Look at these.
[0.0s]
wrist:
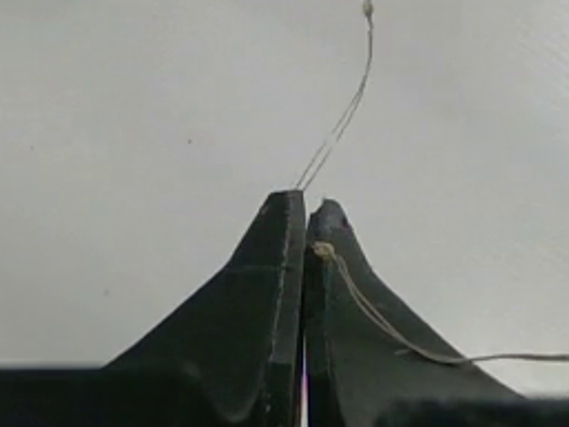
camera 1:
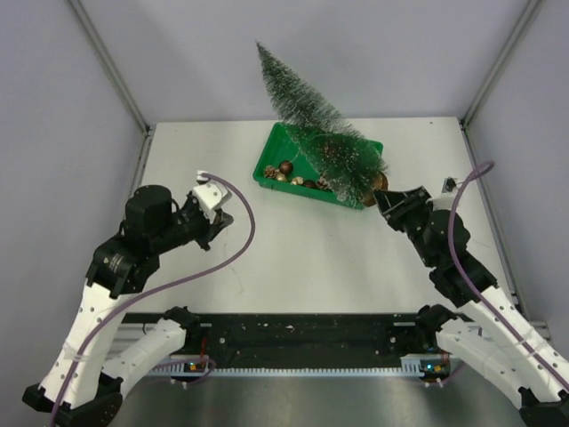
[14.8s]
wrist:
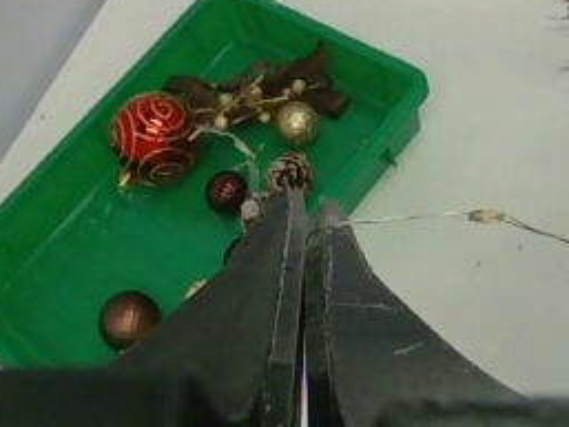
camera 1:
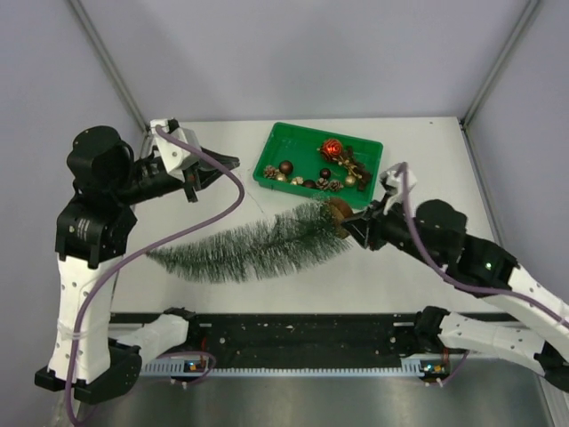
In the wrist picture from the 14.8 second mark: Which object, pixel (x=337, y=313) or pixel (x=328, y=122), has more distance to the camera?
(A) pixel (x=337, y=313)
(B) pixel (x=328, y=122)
(B)
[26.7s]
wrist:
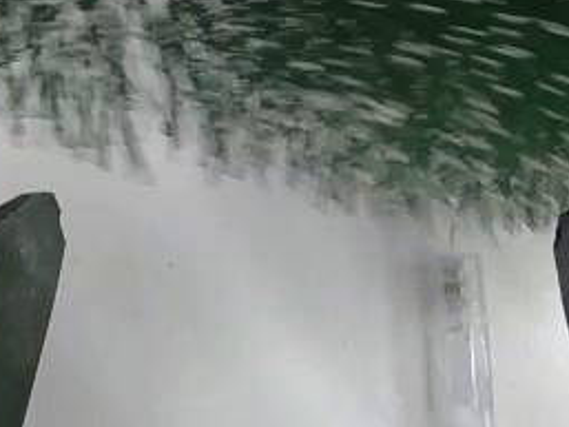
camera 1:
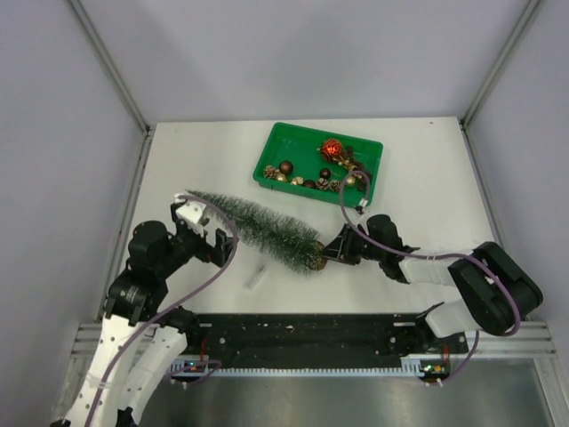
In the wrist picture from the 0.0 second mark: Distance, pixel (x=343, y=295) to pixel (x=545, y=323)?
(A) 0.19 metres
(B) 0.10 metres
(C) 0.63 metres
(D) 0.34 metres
(D)
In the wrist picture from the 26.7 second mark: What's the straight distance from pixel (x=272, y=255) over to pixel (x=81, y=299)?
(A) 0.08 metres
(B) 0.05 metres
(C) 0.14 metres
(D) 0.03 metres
(A)
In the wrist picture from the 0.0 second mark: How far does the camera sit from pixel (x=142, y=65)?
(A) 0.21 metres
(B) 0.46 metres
(B)
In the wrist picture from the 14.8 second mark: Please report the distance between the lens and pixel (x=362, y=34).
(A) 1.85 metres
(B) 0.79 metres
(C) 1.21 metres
(B)
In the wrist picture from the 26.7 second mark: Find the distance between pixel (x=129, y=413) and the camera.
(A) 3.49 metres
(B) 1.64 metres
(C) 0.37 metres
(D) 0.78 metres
(C)
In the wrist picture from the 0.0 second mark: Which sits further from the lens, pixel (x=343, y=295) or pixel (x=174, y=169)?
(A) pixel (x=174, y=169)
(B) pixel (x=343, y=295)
(A)
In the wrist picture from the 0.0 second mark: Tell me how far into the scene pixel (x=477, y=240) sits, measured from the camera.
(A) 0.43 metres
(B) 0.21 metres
(A)
